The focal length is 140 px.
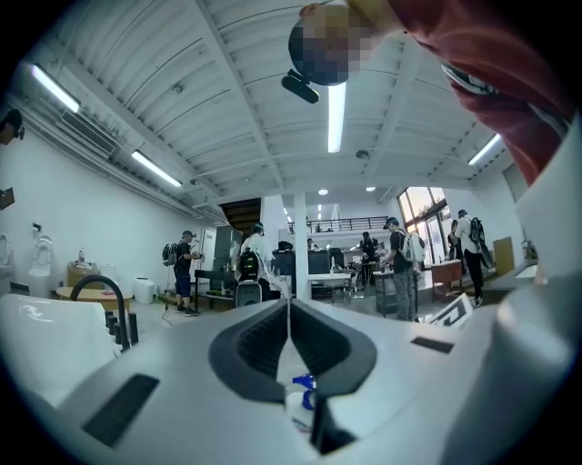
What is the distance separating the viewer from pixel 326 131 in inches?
70.52

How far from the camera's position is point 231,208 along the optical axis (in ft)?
12.169

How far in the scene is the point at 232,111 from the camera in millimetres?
1397

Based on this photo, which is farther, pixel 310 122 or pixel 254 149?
pixel 254 149

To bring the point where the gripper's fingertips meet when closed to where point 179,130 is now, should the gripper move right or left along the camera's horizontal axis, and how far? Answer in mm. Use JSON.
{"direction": "left", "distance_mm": 1722}

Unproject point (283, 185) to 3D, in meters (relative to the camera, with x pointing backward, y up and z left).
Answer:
(-2.936, 1.011, 0.170)

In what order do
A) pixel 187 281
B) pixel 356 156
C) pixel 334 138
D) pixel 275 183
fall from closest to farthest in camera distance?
1. pixel 334 138
2. pixel 356 156
3. pixel 187 281
4. pixel 275 183

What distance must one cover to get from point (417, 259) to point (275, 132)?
2.699 m

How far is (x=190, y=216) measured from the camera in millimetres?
3846

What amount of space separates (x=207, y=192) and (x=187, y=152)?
4.569 ft

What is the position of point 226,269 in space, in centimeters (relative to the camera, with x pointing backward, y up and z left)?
(-263.2, -78.9, 132.5)

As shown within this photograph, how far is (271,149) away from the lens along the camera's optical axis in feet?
6.975

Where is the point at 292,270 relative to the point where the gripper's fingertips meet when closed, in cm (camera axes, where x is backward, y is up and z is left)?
(-259.2, -73.4, -2.0)

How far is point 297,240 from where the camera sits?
8.823 feet

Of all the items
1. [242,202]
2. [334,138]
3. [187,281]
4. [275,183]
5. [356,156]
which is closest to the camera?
[334,138]

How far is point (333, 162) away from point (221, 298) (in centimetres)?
336.6

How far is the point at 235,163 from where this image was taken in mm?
2392

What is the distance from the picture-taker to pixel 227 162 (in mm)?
2339

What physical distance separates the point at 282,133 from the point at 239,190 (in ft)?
5.823

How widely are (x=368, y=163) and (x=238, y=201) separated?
324.4cm

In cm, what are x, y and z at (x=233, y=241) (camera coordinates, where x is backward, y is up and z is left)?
(-324.7, -24.5, 143.1)

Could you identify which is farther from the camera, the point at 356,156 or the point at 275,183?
the point at 275,183

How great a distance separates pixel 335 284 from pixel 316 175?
2.274 meters

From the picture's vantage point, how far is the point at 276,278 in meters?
2.047

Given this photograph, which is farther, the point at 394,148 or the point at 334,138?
the point at 394,148

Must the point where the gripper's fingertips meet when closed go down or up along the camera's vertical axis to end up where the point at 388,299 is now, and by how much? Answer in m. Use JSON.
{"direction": "down", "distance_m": 1.110}

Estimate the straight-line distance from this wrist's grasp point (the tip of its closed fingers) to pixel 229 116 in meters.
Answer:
2.297
